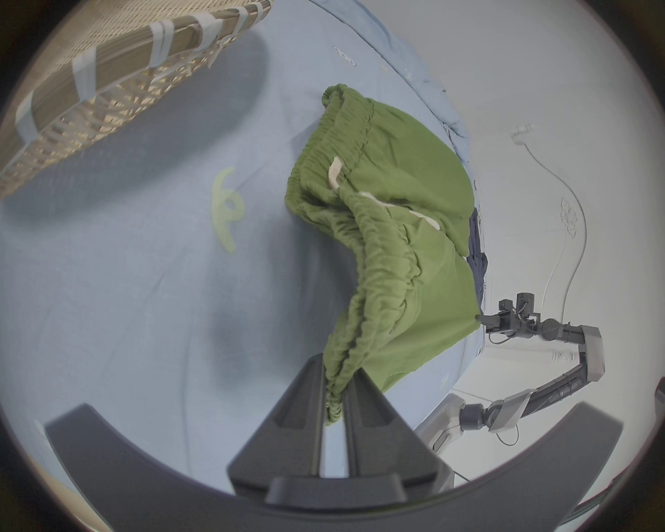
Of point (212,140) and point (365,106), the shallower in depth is point (212,140).
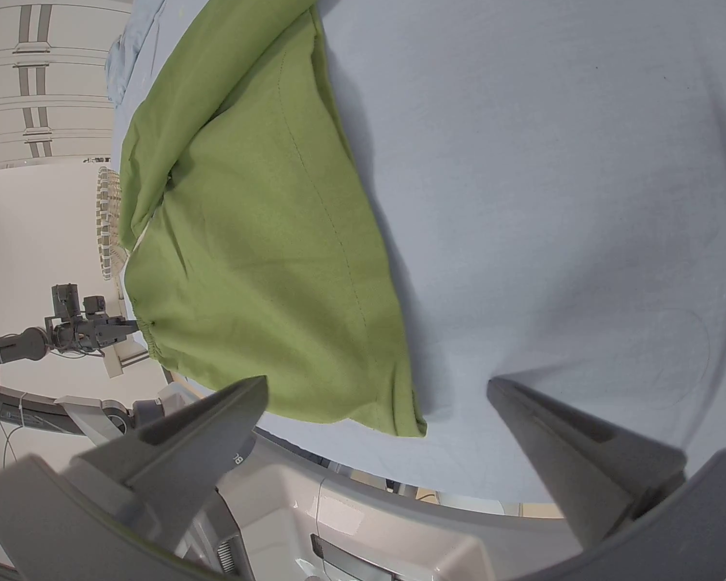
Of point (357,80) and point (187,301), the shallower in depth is point (357,80).
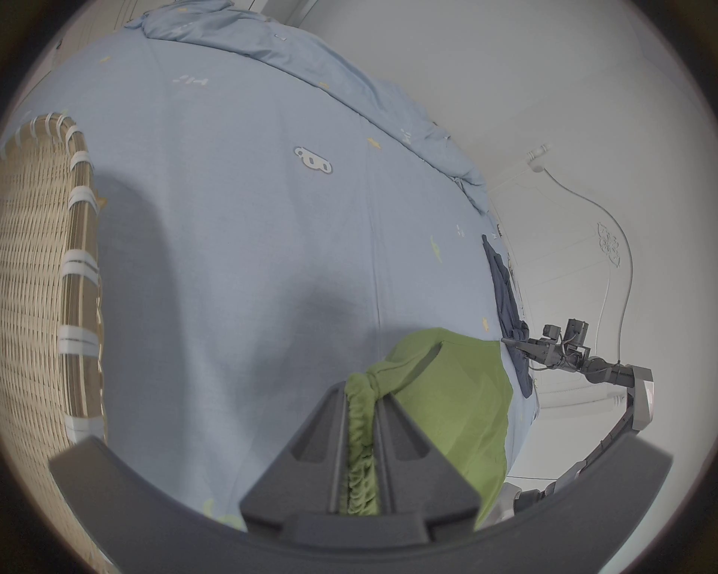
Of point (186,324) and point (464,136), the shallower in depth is point (186,324).
